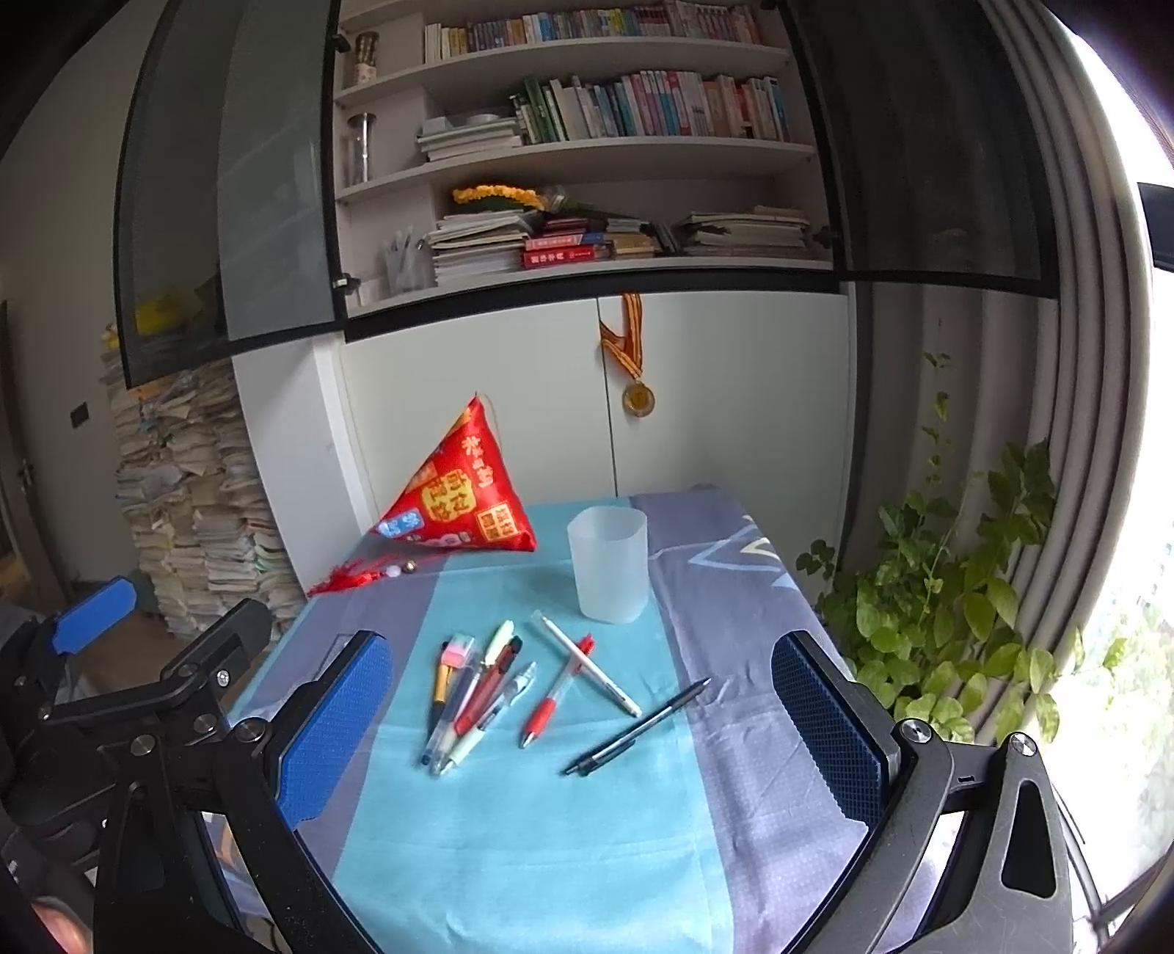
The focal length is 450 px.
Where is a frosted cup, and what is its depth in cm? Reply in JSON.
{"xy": [621, 551], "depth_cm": 40.0}
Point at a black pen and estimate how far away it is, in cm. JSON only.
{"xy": [625, 740], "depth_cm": 29.6}
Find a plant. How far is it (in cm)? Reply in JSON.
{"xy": [923, 627], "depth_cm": 50.5}
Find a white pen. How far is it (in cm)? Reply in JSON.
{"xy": [593, 671], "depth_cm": 36.2}
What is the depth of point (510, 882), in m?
0.200
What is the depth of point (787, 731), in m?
0.281
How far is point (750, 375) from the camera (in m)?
0.819
